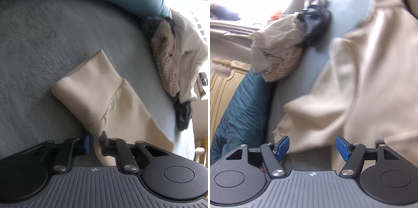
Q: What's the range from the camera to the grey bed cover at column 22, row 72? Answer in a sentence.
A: Its depth is about 10 centimetres.
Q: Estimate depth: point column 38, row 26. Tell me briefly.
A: Around 12 centimetres.
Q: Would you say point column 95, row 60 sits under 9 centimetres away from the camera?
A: no
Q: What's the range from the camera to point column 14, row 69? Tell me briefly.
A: Roughly 10 centimetres from the viewpoint.
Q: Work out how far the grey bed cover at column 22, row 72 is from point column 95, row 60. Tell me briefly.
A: Best guess: 10 centimetres.
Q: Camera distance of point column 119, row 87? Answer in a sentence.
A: Point column 119, row 87 sits about 18 centimetres away.
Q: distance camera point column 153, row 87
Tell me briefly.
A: Looks like 31 centimetres.
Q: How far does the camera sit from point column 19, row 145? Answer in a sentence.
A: The camera is 9 centimetres from point column 19, row 145.
